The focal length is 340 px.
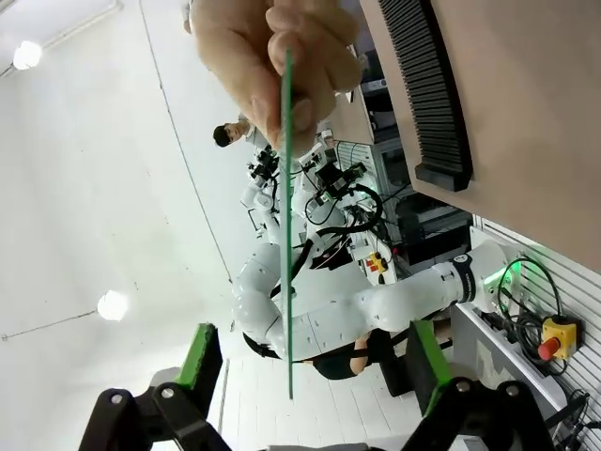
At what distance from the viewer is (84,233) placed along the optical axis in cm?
466.4

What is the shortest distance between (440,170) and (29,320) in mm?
5631

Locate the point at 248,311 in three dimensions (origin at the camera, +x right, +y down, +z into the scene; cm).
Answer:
(-13.2, 19.7, 82.4)

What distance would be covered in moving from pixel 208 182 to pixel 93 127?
6.571 feet

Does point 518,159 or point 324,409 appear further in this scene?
point 324,409

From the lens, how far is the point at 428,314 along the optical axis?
784mm

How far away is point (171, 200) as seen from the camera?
15.963 feet

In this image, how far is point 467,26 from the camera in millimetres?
429

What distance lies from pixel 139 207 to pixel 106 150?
3.317 feet

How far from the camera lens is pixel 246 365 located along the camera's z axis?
3.79 meters

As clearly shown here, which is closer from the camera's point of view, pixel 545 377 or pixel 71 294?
pixel 545 377

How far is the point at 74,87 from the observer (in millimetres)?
3872

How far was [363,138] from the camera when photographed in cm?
183.6

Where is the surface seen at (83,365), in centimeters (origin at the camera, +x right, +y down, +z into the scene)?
(-363.5, 220.4, 451.6)

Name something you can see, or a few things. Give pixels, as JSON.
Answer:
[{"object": "PCB", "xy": [288, 236]}]

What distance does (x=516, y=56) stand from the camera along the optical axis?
0.36 meters

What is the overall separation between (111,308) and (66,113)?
10.137 ft

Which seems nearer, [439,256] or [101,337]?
[439,256]
